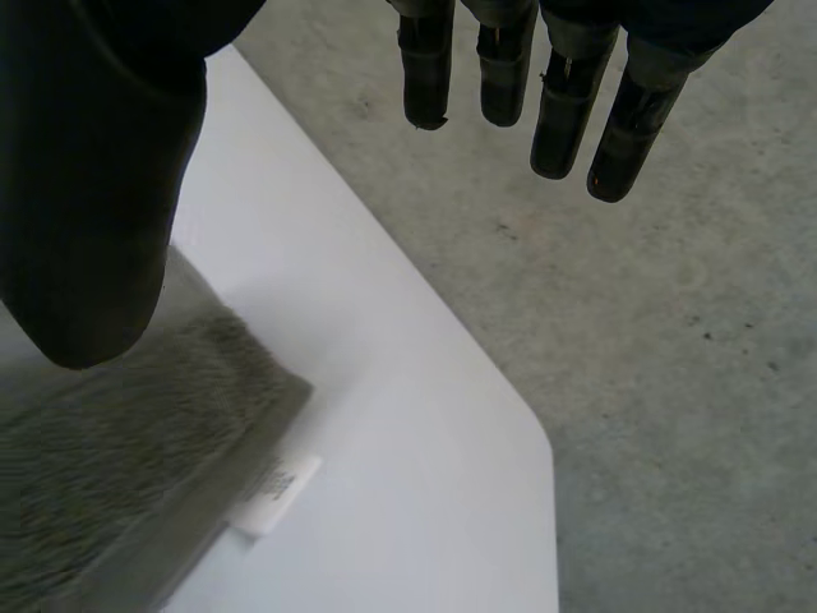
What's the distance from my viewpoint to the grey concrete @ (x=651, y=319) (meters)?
Maybe 0.55 meters.
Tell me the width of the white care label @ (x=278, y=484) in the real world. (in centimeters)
My estimate is 2 centimeters.
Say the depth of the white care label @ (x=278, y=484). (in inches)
Around 10 inches.
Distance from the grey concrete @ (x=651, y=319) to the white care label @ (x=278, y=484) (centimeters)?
Just about 46 centimeters.
